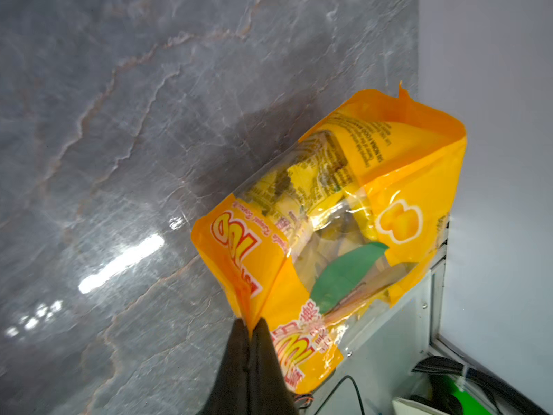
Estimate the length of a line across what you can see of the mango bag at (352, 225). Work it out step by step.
Real size ≈ 13.5 cm
Edges: (241, 317), (466, 132)
Size in the image = √((466 − 241)² + (317 − 132)²) = 291 px
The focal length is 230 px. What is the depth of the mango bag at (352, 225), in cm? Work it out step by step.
Distance from the camera = focal length × real size / size in the image = 230 × 13.5 / 291 = 10.7 cm
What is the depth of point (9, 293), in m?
0.121
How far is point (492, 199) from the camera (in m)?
0.223
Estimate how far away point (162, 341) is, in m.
0.174
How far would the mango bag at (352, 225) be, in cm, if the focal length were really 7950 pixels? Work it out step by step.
Distance from the camera = focal length × real size / size in the image = 7950 × 13.5 / 291 = 368.8 cm
